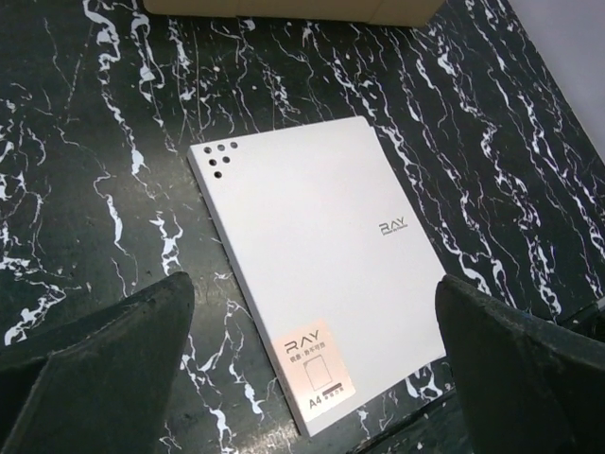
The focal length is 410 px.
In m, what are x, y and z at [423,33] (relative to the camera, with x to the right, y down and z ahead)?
(0.192, -0.306, 0.639)

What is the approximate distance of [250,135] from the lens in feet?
1.51

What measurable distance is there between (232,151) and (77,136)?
15.1 cm

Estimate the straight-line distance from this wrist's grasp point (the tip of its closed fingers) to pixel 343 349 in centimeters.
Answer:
28.4

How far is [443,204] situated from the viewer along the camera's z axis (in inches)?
20.94

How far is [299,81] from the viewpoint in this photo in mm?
526

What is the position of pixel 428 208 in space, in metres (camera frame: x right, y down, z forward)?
(0.164, -0.024, 0.522)

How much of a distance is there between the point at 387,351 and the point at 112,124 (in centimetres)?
36.9

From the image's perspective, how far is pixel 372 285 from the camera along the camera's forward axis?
0.45m

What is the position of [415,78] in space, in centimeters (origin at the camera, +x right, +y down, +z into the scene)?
(16.8, -21.9, 59.8)

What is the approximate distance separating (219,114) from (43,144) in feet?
0.58

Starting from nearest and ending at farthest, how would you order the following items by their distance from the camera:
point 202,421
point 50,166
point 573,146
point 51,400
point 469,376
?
point 51,400 → point 469,376 → point 202,421 → point 50,166 → point 573,146

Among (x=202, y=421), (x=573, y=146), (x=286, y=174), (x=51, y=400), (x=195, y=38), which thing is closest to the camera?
(x=51, y=400)

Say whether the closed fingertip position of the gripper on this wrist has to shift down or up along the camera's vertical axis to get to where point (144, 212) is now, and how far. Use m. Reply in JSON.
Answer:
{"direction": "up", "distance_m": 0.034}

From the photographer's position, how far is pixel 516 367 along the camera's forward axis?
0.09 metres

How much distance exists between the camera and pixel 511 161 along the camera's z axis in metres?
0.60

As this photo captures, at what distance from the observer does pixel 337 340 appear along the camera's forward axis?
412 millimetres

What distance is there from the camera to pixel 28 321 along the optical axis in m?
0.35

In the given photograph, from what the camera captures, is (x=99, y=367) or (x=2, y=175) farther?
(x=2, y=175)

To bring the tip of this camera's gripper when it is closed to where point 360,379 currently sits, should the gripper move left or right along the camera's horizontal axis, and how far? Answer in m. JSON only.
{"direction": "right", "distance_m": 0.054}

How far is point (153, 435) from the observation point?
11.6 cm

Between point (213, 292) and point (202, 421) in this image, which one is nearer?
point (202, 421)

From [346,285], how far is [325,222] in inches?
2.90

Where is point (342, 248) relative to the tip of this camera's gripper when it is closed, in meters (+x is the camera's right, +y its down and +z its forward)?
(0.041, 0.005, 0.307)

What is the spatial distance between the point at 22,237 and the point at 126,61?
220mm

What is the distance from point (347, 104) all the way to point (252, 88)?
0.412ft

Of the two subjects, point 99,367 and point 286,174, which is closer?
point 99,367
